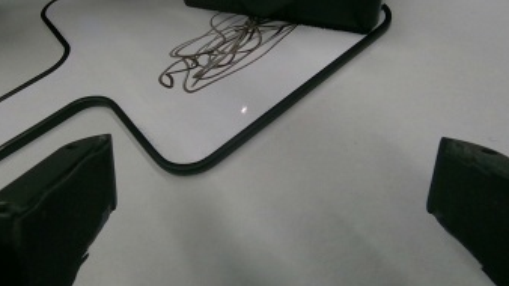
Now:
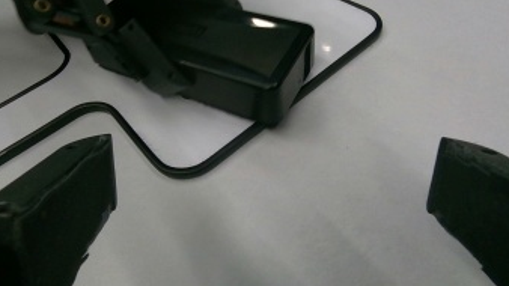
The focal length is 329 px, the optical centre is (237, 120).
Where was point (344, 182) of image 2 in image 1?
[352, 180]
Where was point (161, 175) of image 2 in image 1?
[162, 171]
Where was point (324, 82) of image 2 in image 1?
[332, 74]
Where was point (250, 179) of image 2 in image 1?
[254, 176]
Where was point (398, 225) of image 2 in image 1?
[409, 224]
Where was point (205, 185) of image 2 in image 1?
[208, 182]
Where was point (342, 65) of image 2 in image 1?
[350, 58]
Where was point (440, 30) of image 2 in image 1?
[452, 22]
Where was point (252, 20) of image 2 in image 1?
moved
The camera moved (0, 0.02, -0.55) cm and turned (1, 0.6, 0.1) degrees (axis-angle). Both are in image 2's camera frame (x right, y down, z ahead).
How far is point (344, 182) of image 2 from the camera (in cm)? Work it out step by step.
Match in image 1: (352, 180)
Lens distortion: small
Corrected for the turn = (352, 180) rotated by (-1, -0.6, -0.1) degrees = (349, 186)
Parallax in x = 349 - 344 = 5 px, too small to triangulate
Depth: about 14.4 cm
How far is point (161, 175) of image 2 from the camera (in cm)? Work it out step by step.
Match in image 1: (162, 171)
Lens distortion: small
Corrected for the turn = (162, 171) rotated by (-1, -0.6, -0.1) degrees = (158, 177)
Parallax in x = 158 - 161 = -3 px, too small to triangulate
Depth: about 15.8 cm
